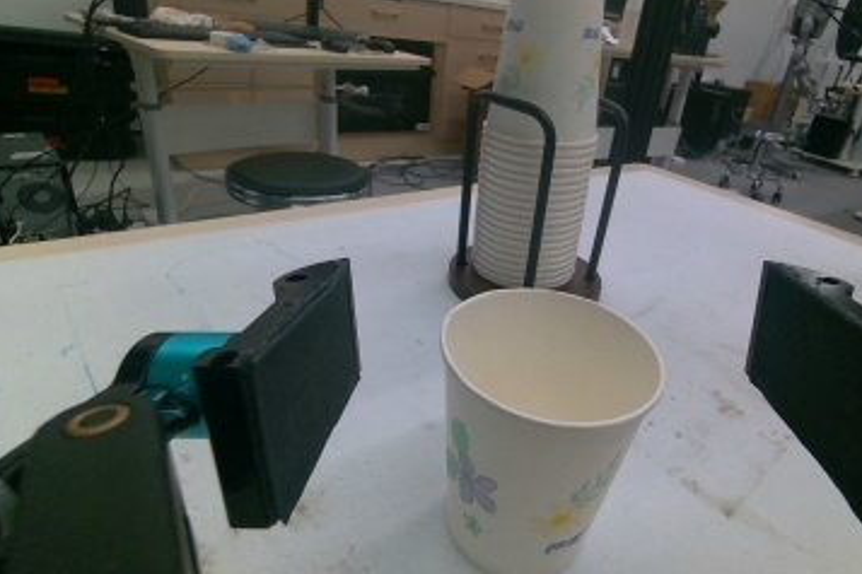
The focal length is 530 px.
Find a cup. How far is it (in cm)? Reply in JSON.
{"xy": [551, 435], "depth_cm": 13.6}
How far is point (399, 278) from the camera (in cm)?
35.8
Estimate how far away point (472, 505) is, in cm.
16.5
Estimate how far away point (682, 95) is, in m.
2.730
